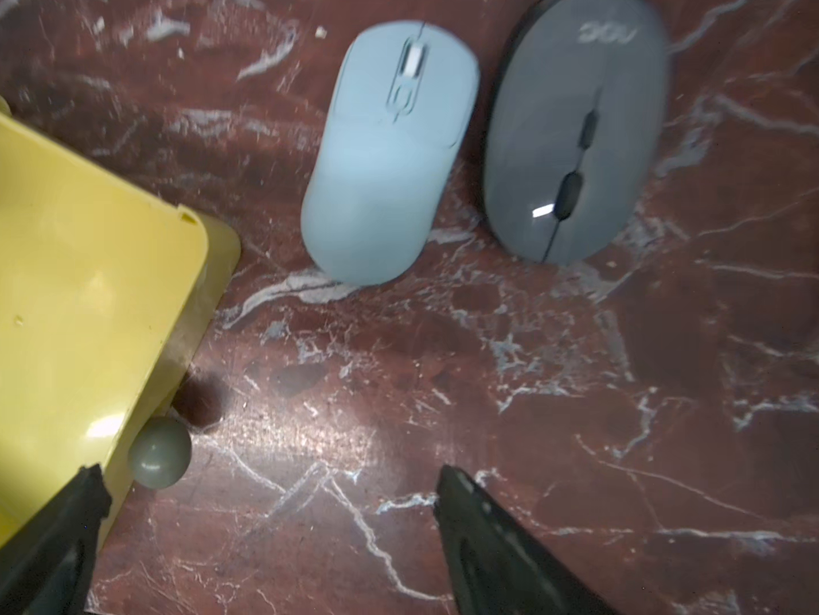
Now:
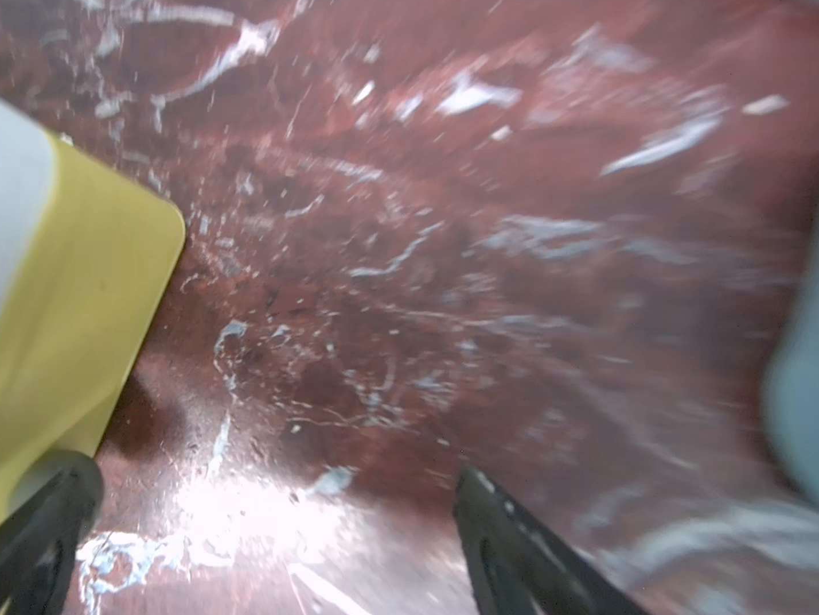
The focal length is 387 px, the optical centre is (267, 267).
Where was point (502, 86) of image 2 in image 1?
[181, 20]
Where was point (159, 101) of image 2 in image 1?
out of view
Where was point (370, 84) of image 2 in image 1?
[102, 18]
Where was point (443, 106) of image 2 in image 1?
[148, 34]
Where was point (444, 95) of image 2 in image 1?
[149, 26]
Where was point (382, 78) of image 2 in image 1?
[111, 14]
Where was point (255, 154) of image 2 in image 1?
[30, 72]
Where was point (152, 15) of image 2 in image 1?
out of view
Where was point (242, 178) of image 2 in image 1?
[23, 90]
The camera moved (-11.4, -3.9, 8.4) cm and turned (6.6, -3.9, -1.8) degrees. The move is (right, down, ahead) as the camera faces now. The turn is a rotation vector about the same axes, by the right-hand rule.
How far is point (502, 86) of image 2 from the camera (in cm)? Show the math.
Match in image 1: (181, 20)
Lens distortion: small, but non-square pixels can throw off triangulation
Depth by eye ≈ 14.2 cm
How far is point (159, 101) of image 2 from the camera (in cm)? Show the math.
Match in image 1: out of view, so can't triangulate
Depth by eye ≈ 17.7 cm
